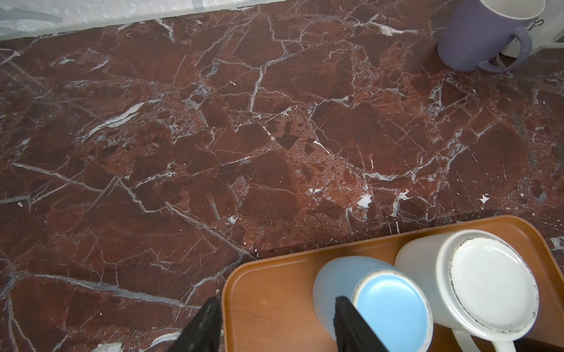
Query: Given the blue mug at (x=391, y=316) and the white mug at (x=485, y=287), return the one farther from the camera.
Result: In terms of distance to the camera, between the blue mug at (x=391, y=316) and the white mug at (x=485, y=287) the larger belongs to the white mug.
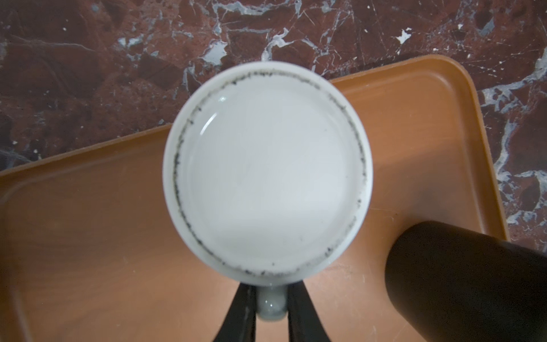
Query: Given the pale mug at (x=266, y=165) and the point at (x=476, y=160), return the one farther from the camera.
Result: In terms of distance to the camera, between the pale mug at (x=266, y=165) and the point at (x=476, y=160) the larger belongs to the point at (x=476, y=160).
